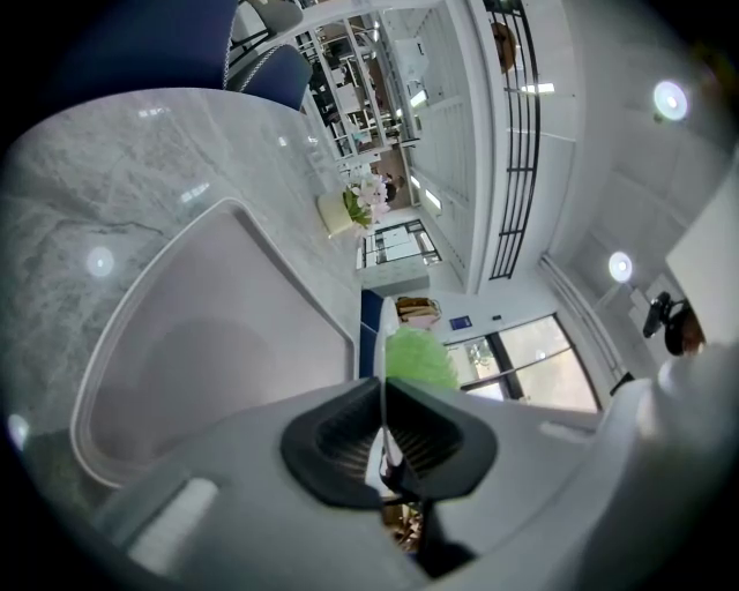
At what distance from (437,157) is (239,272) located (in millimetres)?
5168

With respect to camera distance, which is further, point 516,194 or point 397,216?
point 397,216

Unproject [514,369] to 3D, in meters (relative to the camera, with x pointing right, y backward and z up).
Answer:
(2.957, -3.018, -1.647)

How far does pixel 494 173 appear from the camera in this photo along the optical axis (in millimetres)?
2112

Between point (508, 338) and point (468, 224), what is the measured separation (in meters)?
2.784

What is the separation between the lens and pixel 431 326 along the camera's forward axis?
12.481 ft

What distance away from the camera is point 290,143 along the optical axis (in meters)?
0.350

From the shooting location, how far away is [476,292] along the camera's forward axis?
417.8cm

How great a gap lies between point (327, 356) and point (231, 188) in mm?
319

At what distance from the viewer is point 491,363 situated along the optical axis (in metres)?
3.300

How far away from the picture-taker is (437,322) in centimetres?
394.4

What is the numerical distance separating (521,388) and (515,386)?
14.0cm

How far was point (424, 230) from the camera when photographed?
19.597 ft

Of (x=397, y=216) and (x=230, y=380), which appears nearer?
(x=230, y=380)

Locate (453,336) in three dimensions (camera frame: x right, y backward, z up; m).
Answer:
(1.703, -3.667, -0.958)

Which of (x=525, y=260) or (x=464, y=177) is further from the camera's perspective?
(x=525, y=260)

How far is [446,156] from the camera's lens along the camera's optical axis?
3.197 meters
